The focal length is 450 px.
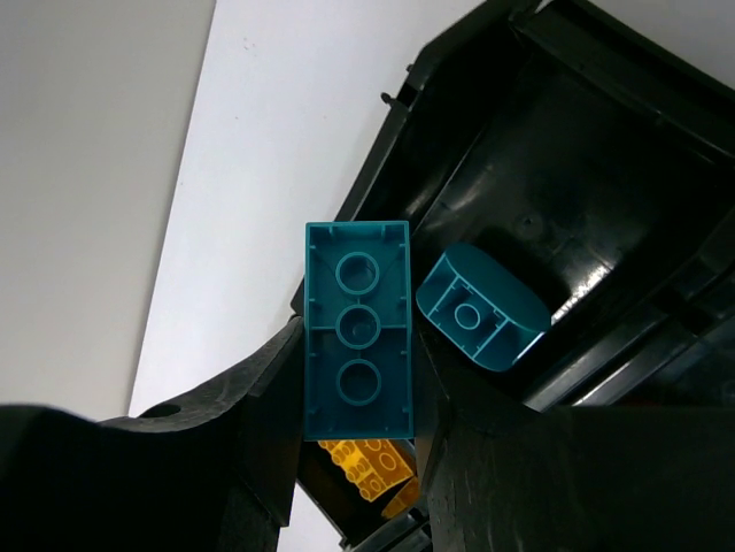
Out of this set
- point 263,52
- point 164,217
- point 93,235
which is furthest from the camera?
point 164,217

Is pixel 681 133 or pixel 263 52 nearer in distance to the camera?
pixel 681 133

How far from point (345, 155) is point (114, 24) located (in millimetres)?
165

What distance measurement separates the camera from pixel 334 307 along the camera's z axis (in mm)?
135

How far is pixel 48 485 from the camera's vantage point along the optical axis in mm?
35

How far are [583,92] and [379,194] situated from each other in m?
0.10

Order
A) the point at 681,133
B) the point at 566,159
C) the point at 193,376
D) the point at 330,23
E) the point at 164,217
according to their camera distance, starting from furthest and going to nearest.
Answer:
the point at 193,376, the point at 164,217, the point at 330,23, the point at 566,159, the point at 681,133

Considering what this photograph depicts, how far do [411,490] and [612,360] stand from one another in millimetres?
186

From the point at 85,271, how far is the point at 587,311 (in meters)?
0.40

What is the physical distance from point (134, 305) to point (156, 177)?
163mm

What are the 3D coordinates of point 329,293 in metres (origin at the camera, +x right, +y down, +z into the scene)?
(-0.015, 0.006, 0.136)

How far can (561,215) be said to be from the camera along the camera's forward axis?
0.22 meters

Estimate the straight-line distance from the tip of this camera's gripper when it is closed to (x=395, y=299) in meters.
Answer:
0.02

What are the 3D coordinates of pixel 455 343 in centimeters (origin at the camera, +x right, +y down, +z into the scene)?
(3.9, 3.5, 22.4)

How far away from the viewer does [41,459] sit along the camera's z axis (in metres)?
0.04

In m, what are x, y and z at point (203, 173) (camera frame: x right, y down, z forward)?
(-0.145, -0.083, 0.373)

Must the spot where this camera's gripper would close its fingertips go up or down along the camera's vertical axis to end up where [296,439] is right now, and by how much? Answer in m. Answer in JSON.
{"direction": "down", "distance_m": 0.025}

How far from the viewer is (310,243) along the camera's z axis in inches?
5.33

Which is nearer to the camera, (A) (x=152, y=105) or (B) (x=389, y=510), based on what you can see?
(B) (x=389, y=510)

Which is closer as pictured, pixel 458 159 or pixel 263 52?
pixel 458 159

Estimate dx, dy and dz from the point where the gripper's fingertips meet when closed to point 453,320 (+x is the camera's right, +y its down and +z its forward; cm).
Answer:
(4.3, 0.4, 7.5)

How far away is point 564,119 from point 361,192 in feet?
0.34

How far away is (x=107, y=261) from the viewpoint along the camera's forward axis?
40.4cm

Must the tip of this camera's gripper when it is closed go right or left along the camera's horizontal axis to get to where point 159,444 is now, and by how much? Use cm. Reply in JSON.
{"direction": "left", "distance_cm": 1.7}

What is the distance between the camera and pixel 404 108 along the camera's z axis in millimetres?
168

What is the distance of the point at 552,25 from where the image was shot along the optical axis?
167mm

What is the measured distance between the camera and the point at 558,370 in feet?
0.54
